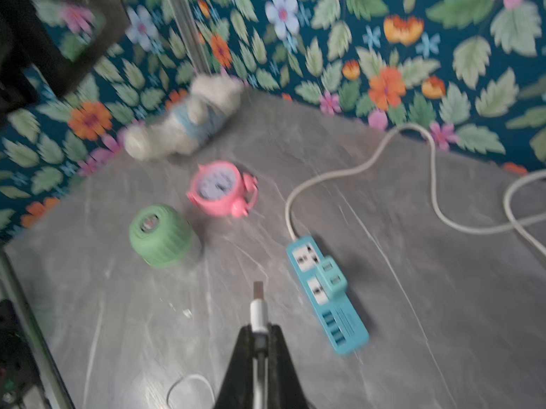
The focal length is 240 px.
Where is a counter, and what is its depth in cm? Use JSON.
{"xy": [416, 328], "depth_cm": 32.8}
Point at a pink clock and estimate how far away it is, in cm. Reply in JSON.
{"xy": [219, 188], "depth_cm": 49.9}
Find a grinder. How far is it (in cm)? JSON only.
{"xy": [160, 236], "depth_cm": 36.4}
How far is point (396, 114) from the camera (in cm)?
48.8
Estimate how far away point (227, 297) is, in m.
0.407
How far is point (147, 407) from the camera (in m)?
0.343
